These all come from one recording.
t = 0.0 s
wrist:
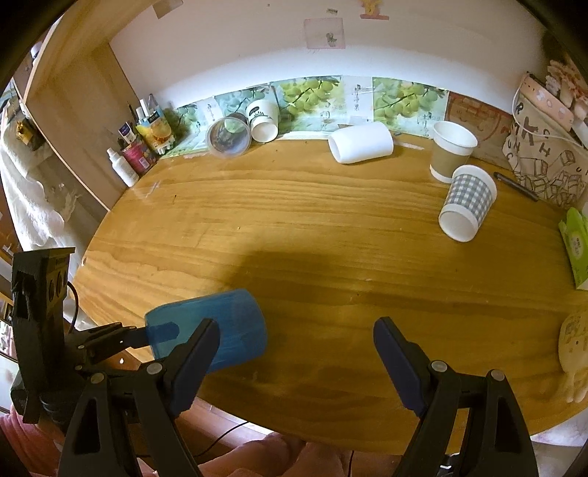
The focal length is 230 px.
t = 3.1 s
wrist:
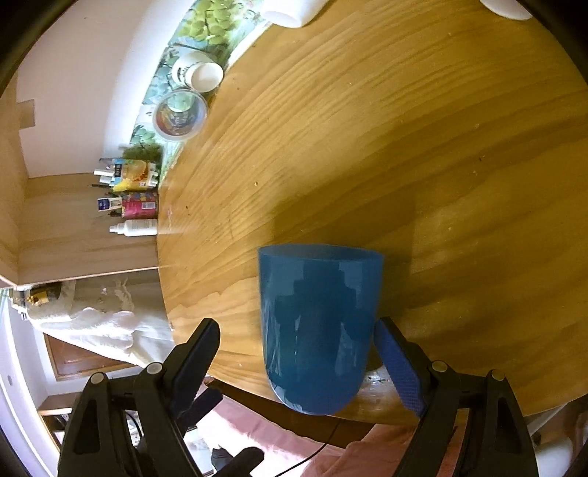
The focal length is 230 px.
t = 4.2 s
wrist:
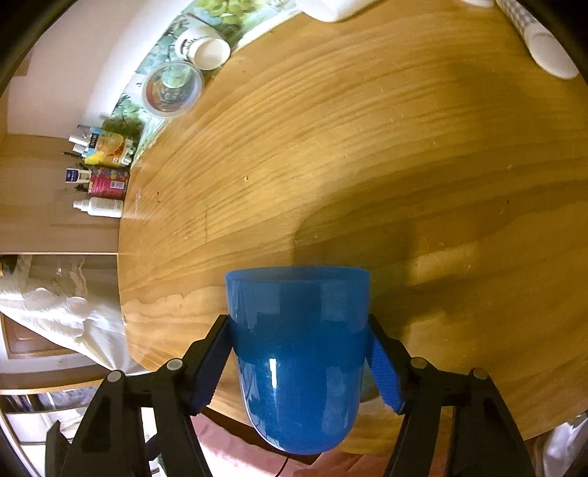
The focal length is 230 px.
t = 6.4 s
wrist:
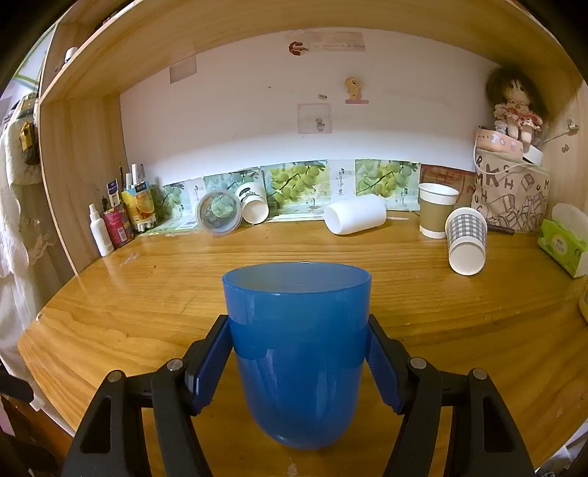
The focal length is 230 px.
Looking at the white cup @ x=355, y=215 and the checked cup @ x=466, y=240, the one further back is the white cup.
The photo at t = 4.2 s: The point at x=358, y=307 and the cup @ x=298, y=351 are 2.9 cm apart.
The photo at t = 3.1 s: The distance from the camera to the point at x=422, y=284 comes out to 11.6 cm.
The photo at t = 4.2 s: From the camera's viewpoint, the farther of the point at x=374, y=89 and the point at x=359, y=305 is the point at x=374, y=89.
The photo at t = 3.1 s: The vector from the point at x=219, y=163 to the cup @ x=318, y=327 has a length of 24.3 cm.
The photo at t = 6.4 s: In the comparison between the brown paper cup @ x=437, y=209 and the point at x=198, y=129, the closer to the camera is the brown paper cup @ x=437, y=209.
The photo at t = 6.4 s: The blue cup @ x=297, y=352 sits 7.8 cm from the camera.
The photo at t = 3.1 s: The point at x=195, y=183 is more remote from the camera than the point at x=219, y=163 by 5.4 cm.
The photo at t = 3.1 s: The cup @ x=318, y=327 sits 9.9 cm from the camera.
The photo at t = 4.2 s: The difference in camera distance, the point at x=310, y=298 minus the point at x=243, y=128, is -10.4 cm.
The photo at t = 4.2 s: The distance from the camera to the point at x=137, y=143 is 38.3 cm.
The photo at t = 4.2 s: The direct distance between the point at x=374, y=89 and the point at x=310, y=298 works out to 14.4 cm.
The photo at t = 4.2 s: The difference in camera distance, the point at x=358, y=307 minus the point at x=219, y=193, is -10.9 cm.
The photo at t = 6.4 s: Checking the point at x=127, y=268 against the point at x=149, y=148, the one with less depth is the point at x=127, y=268.
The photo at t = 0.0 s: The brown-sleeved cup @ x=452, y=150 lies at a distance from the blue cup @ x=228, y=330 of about 34.2 cm.
